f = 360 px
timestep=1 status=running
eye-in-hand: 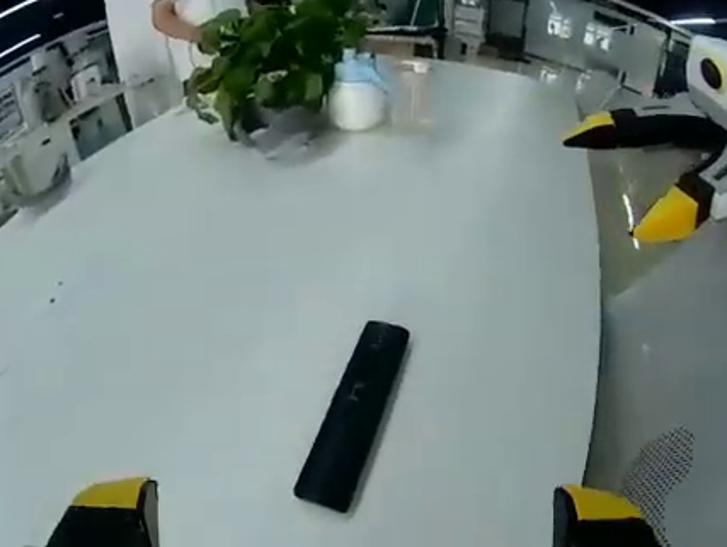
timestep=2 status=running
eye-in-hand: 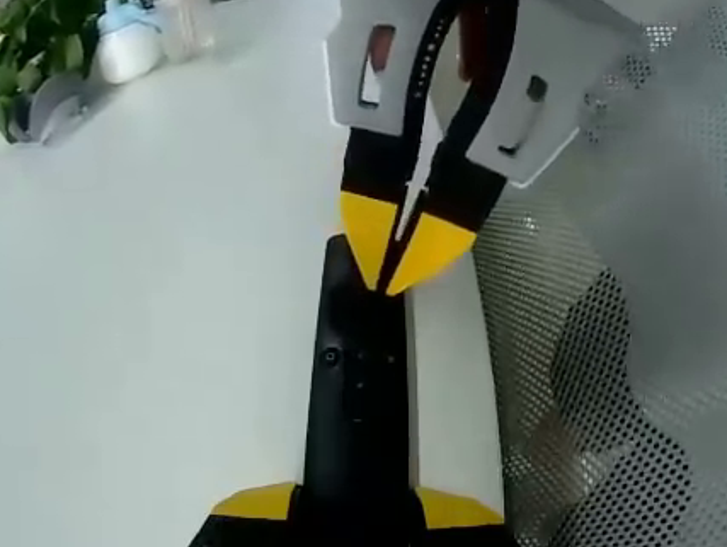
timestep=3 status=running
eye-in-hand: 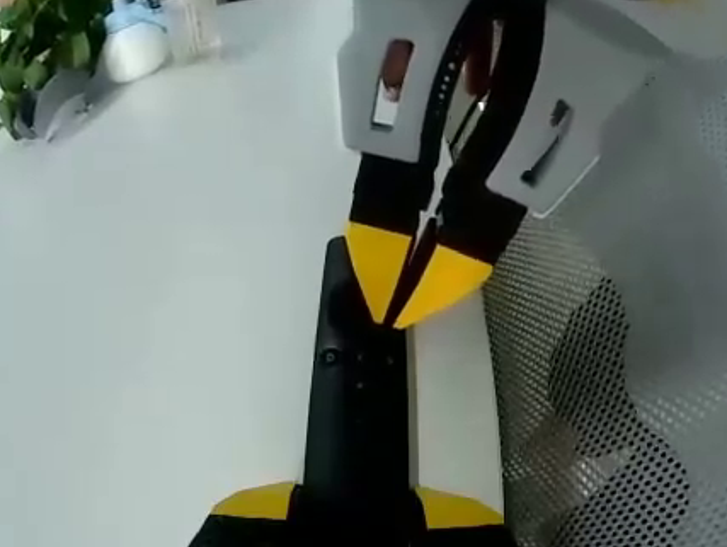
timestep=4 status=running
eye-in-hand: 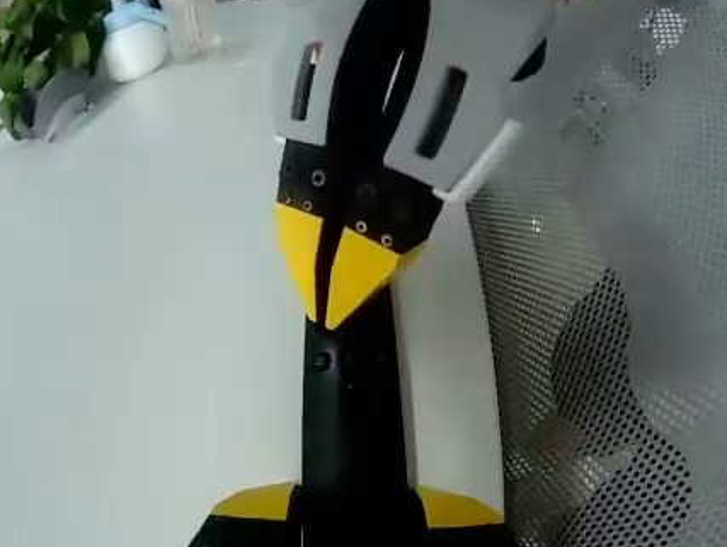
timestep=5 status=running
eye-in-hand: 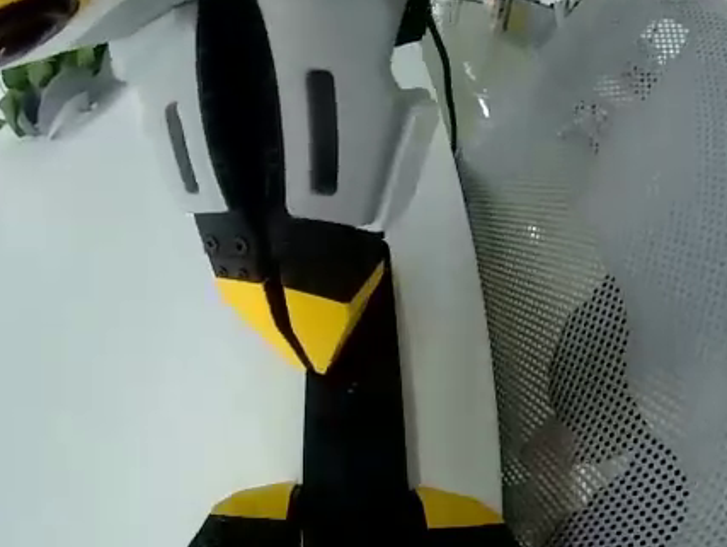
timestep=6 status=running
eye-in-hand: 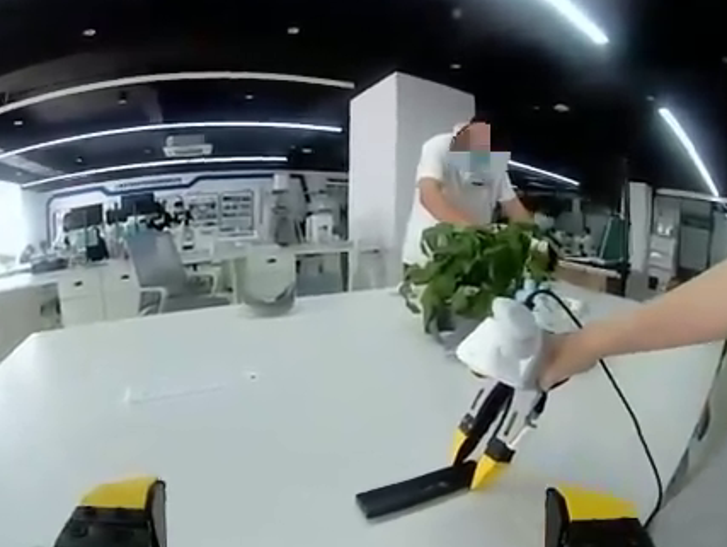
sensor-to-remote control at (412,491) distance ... 32.1 centimetres
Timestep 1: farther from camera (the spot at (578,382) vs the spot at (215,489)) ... the spot at (578,382)
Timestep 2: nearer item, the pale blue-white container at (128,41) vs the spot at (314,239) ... the spot at (314,239)
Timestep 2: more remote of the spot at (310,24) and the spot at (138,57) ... the spot at (310,24)
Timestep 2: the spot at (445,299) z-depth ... 17.0 centimetres
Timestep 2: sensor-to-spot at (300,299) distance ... 16.9 centimetres
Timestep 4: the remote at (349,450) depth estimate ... 11.4 centimetres
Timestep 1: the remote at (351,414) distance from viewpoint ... 22.7 centimetres
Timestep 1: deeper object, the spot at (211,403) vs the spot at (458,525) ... the spot at (211,403)
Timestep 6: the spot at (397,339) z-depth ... 81.9 centimetres
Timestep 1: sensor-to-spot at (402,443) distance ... 22.4 centimetres
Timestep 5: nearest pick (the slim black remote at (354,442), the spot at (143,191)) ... the slim black remote at (354,442)
